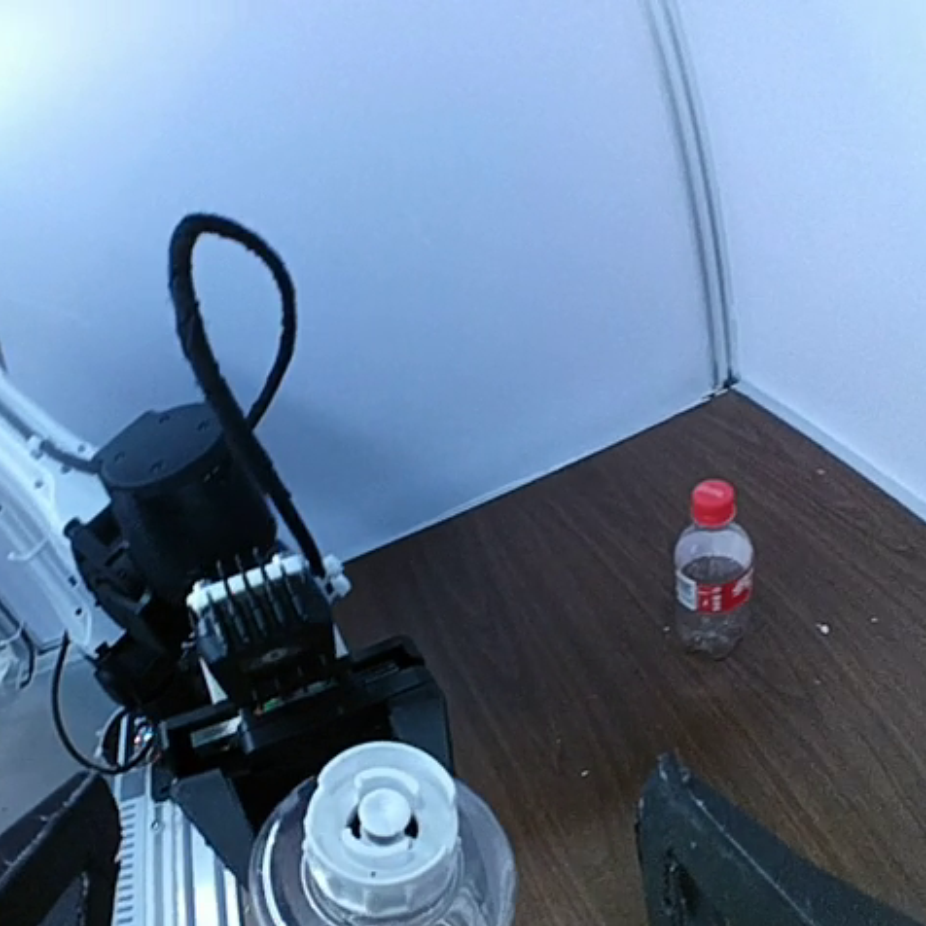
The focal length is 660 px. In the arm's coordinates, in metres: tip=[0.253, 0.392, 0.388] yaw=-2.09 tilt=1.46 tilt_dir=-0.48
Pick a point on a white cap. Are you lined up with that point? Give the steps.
White cap: at (384, 818)
Spot straight below the gripper: (431, 884)
Offset right in the image ≈ -0.006 m
Offset up in the image ≈ 0.010 m
Image right, in the arm's axes = (cos(yaw), sin(yaw)) = (cos(-2.09), sin(-2.09)) = (-0.496, -0.868)
Image up, in the arm's axes = (-sin(yaw), cos(yaw)) = (0.868, -0.496)
Move = offset right × image right + offset up × image up = -0.006 × (-0.496, -0.868) + 0.010 × (0.868, -0.496) = (0.012, 0.000) m
Goal = tip + move = (0.253, 0.392) + (0.012, 0.000) = (0.265, 0.392) m
Distance to move = √(0.012² + 0.000²) = 0.012 m
Lined up (within 0.02 m)? 0.012 < 0.02, so yes
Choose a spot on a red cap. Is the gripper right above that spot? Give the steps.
Red cap: at (712, 497)
Spot straight below the gripper: (431, 884)
Offset right in the image ≈ 0.176 m
Offset up in the image ≈ 0.291 m
Image right, in the arm's axes = (cos(yaw), sin(yaw)) = (cos(-2.09), sin(-2.09)) = (-0.496, -0.868)
Image up, in the arm's axes = (-sin(yaw), cos(yaw)) = (0.868, -0.496)
Move = offset right × image right + offset up × image up = 0.176 × (-0.496, -0.868) + 0.291 × (0.868, -0.496) = (0.165, -0.297) m
Goal = tip + move = (0.253, 0.392) + (0.165, -0.297) = (0.418, 0.095) m
Distance to move = √(0.165² + (-0.297)²) = 0.340 m
Lined up (within 0.02 m)? 0.340 ≥ 0.02, so no
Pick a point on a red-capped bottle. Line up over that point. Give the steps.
Red-capped bottle: at (712, 549)
Spot straight below the gripper: (431, 884)
Offset right in the image ≈ 0.172 m
Offset up in the image ≈ 0.284 m
Image right, in the arm's axes = (cos(yaw), sin(yaw)) = (cos(-2.09), sin(-2.09)) = (-0.496, -0.868)
Image up, in the arm's axes = (-sin(yaw), cos(yaw)) = (0.868, -0.496)
Move = offset right × image right + offset up × image up = 0.172 × (-0.496, -0.868) + 0.284 × (0.868, -0.496) = (0.161, -0.290) m
Goal = tip + move = (0.253, 0.392) + (0.161, -0.290) = (0.414, 0.102) m
Distance to move = √(0.161² + (-0.290)²) = 0.332 m
Lined up before moving (within 0.02 m)? 0.332 ≥ 0.02, so no
